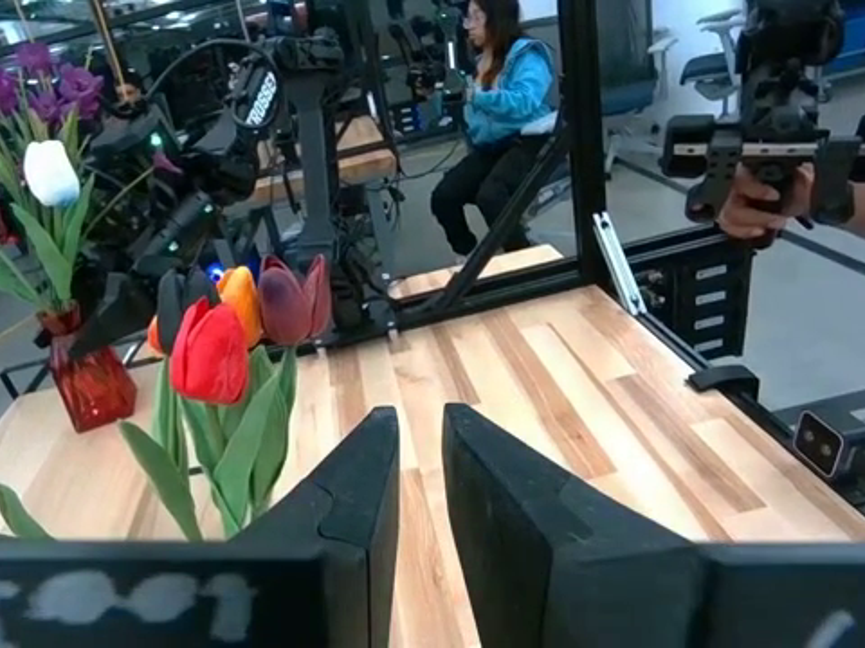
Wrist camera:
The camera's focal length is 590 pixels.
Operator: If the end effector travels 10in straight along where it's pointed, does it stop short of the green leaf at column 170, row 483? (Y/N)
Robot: N
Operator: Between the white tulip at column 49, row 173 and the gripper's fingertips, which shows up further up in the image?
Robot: the white tulip at column 49, row 173
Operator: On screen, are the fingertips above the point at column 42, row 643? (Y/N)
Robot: Y
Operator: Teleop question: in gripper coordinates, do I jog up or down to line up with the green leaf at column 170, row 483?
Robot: down
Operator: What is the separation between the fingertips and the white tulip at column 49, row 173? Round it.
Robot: about 16in
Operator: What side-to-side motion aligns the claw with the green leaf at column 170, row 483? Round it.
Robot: left: 4in
